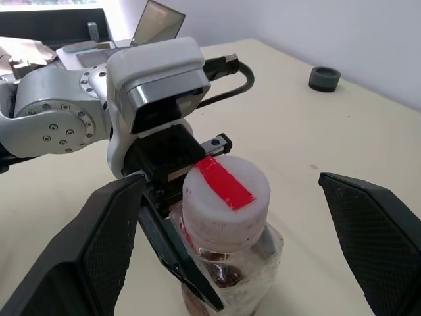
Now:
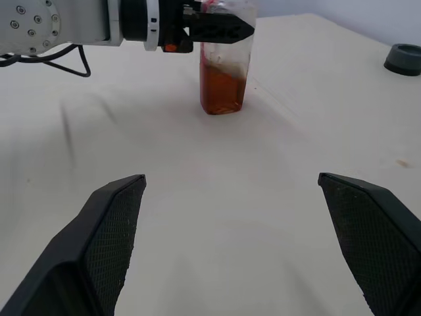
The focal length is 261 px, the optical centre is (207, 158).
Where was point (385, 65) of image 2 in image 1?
[308, 84]
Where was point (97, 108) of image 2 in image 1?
hidden
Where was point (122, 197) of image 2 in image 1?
on the gripper
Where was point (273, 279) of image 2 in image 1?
hidden
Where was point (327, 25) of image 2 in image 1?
[266, 49]
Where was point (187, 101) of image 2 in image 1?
hidden
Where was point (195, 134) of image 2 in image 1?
hidden
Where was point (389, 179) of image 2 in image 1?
[302, 178]
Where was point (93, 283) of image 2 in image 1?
on the gripper
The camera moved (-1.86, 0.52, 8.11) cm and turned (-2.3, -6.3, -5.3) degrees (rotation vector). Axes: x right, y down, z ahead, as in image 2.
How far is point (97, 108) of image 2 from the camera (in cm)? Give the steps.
Match in image 1: hidden, so can't triangulate
Depth by eye ≈ 35.0 cm
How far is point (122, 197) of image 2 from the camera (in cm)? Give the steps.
Match in image 1: it moves with the camera, so can't triangulate
Depth by eye ≈ 7.8 cm
